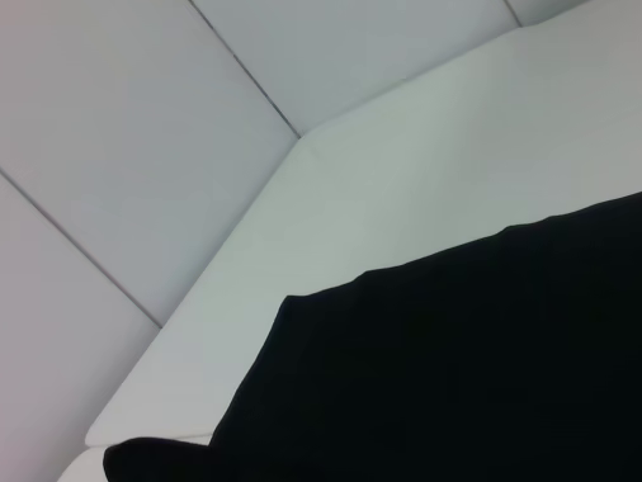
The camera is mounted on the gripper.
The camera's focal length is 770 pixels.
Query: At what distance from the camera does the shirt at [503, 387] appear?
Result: 47.8 cm
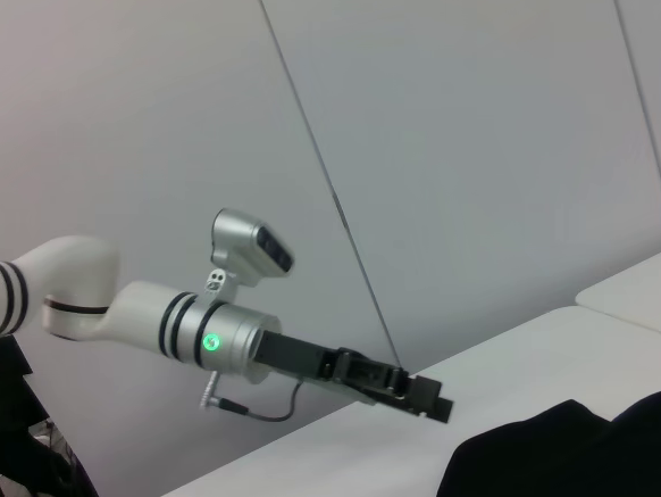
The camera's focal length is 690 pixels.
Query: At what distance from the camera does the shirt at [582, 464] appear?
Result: 51.7 cm
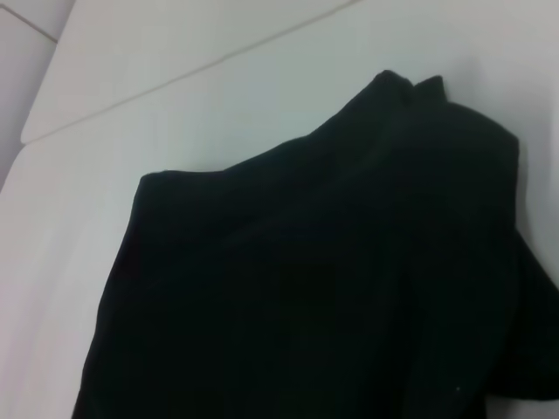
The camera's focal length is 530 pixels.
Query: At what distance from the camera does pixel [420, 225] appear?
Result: 24.0 cm
